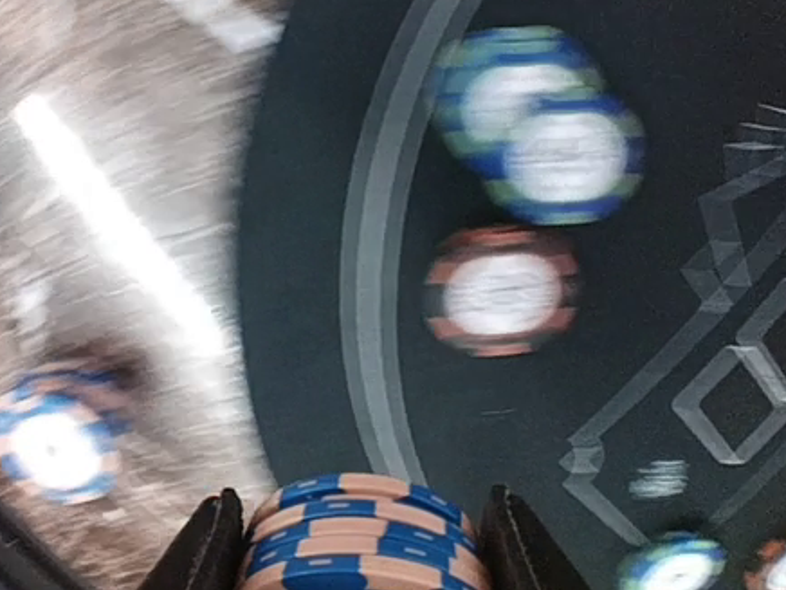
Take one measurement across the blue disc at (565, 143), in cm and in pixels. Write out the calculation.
True size ≈ 3.8 cm
Edge pixels: (565, 94), (565, 224)
Size in the image = 224 - 94 = 130 px
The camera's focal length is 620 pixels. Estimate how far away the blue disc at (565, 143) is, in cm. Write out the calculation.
Distance = focal length * true size / size in the image = 620 * 3.8 / 130 = 18.1 cm
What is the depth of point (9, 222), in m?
0.196
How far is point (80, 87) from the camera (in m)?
0.189
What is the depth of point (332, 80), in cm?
18.7
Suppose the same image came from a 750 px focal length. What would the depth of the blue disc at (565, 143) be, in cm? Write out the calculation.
Distance = focal length * true size / size in the image = 750 * 3.8 / 130 = 21.9 cm
